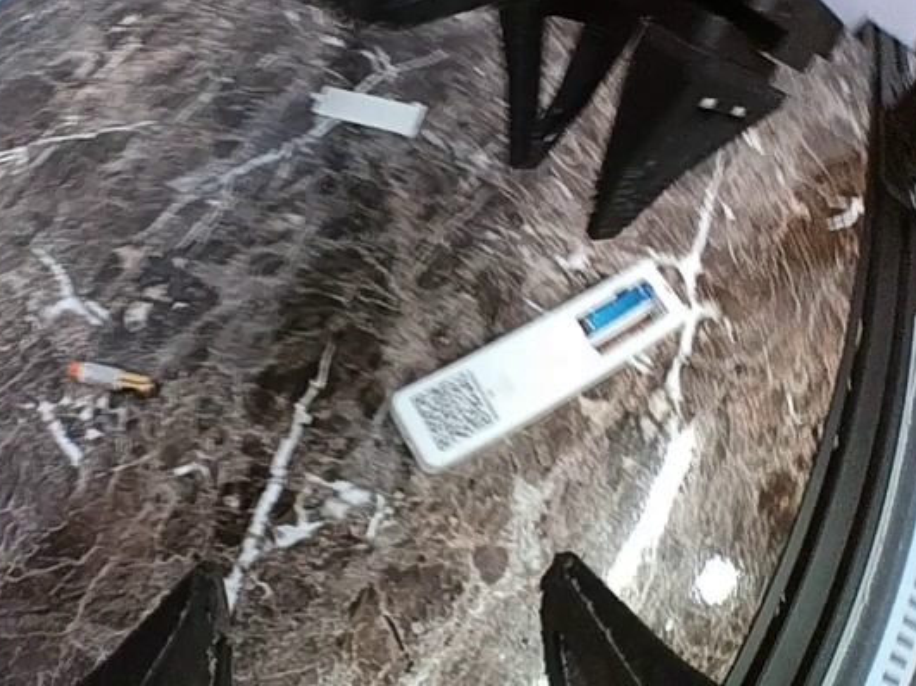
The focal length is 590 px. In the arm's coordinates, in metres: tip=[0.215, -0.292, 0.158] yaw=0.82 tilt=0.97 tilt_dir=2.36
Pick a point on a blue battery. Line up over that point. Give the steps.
Blue battery: pixel (632, 305)
Going straight down, the gripper lands at: (372, 596)
Offset right in the image ~ 0.124 m
Offset up in the image ~ 0.121 m
Image right, in the arm's axes = (cos(yaw), sin(yaw)) = (cos(0.82), sin(0.82)) = (0.682, 0.731)
Image up, in the arm's axes = (-sin(yaw), cos(yaw)) = (-0.731, 0.682)
Move = offset right * image right + offset up * image up = 0.124 * (0.682, 0.731) + 0.121 * (-0.731, 0.682) = (-0.004, 0.173) m
Goal = tip + move = (0.215, -0.292) + (-0.004, 0.173) = (0.211, -0.119) m
Length of the move = sqrt((-0.004)**2 + 0.173**2) = 0.173 m
Lined up to begin with (within 0.02 m)? 0.173 >= 0.02, so no
